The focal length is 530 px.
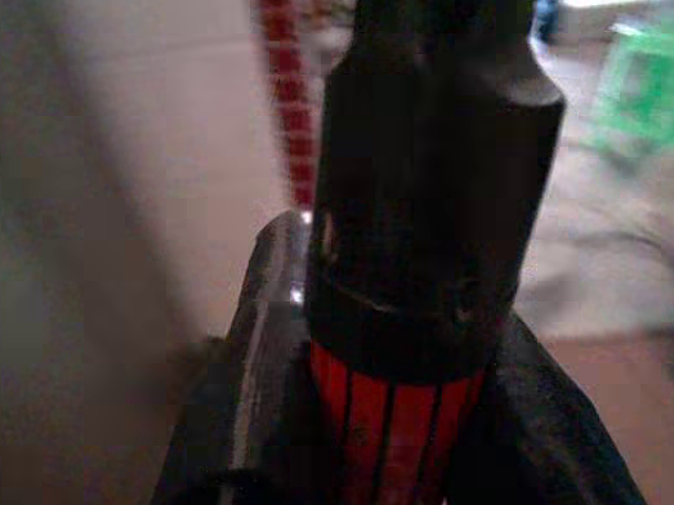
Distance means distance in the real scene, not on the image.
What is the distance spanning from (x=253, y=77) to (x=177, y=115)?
5.53 inches

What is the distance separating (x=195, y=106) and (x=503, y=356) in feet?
2.75

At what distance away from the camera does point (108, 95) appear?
0.83 meters

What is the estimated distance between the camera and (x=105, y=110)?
83.7 cm

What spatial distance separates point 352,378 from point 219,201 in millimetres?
878

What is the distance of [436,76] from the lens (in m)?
0.06

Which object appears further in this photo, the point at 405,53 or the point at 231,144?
the point at 231,144

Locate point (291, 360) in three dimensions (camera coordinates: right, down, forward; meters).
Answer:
(-0.005, 0.013, 0.063)

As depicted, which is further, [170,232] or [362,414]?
[170,232]

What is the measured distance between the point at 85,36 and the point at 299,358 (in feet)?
2.90

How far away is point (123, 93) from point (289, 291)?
2.825ft

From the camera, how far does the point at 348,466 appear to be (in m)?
0.07

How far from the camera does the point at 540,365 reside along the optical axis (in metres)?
0.07

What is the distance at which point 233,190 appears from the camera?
2.937 ft

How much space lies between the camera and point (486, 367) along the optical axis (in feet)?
0.21

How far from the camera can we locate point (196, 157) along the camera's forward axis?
868mm

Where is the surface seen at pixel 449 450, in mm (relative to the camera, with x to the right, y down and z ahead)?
(14, 25, 65)

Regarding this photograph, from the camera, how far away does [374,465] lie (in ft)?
0.21

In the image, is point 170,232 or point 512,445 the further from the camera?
point 170,232

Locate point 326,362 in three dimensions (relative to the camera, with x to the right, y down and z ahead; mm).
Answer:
(-1, 13, 60)

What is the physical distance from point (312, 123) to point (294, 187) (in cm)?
11.1
